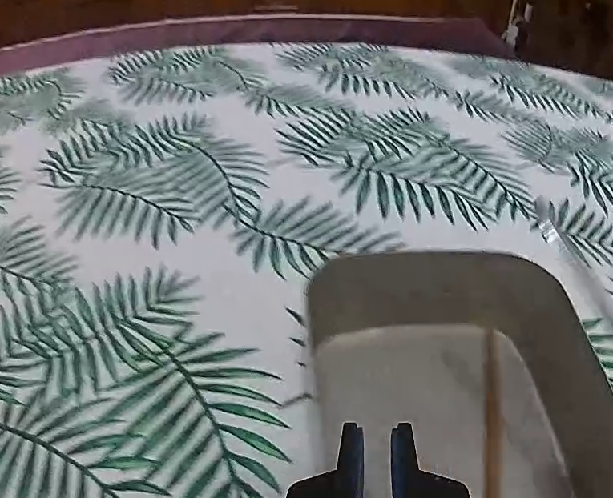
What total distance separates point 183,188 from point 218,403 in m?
0.182

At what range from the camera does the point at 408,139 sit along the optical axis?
41.5 cm

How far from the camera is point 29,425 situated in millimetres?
209

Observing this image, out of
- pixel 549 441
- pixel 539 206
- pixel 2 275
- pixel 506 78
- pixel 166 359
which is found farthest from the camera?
pixel 506 78

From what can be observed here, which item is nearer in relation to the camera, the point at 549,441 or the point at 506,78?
the point at 549,441

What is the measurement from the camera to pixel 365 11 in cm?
113.7

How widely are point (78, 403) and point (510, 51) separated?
3.648 ft

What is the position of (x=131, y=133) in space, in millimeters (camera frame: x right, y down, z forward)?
(-160, -107, 420)

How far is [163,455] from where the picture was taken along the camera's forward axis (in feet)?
0.662

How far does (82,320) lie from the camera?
260 millimetres

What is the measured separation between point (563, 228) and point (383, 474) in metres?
0.241

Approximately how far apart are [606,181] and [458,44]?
0.732 meters

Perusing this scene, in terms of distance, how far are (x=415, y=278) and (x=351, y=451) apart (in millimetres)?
141

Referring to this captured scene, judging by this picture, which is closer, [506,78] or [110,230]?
[110,230]

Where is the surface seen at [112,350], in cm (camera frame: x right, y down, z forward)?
(-10.5, 5.0, 24.5)

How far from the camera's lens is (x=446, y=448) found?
203 mm

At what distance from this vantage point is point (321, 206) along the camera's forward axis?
1.113 feet

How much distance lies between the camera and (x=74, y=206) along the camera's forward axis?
339 millimetres

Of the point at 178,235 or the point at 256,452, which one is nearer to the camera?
the point at 256,452

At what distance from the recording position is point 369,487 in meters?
0.192

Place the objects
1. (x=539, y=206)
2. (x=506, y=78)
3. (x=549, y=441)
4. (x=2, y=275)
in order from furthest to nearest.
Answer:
(x=506, y=78) → (x=539, y=206) → (x=2, y=275) → (x=549, y=441)

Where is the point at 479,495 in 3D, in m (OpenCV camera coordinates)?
(0.074, 0.107, 0.185)
